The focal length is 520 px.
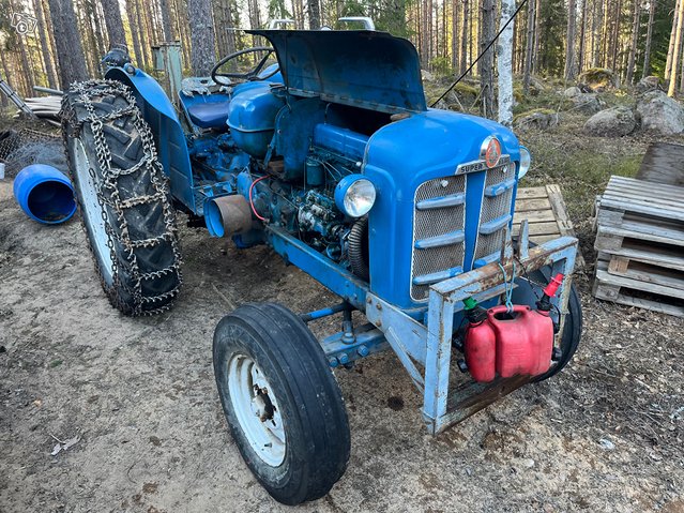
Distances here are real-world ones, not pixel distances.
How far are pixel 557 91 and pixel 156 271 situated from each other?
1590 centimetres

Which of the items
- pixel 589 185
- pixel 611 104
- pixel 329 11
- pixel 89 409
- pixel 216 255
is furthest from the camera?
pixel 329 11

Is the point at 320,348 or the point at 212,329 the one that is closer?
the point at 320,348

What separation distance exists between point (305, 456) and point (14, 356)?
7.87 ft

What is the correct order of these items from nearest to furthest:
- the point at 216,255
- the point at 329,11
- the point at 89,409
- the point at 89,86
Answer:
the point at 89,409
the point at 89,86
the point at 216,255
the point at 329,11

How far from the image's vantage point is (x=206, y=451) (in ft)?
8.50

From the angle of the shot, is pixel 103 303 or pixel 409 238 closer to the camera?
pixel 409 238

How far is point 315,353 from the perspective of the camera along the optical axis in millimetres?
2103

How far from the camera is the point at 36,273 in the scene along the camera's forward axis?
4470 mm

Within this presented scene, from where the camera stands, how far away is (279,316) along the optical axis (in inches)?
87.9

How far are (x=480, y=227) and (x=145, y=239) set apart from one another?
79.8 inches

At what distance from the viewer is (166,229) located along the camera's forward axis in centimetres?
330

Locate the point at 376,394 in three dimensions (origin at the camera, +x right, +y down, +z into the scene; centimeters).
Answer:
(20, 79, 298)

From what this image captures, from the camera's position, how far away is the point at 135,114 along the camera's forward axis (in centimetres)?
333

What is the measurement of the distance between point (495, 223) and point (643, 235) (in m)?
1.87

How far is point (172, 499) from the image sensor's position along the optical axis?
2.32m

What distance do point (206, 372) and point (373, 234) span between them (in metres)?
1.52

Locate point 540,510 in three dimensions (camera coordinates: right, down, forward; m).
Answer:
(0.87, 1.11, 2.28)

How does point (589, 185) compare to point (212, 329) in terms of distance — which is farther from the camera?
point (589, 185)

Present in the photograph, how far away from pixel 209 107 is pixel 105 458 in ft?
9.26

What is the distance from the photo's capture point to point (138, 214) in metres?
3.18

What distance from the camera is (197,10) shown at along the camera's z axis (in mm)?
7752

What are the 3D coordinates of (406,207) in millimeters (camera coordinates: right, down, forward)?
(266, -204, 2166)
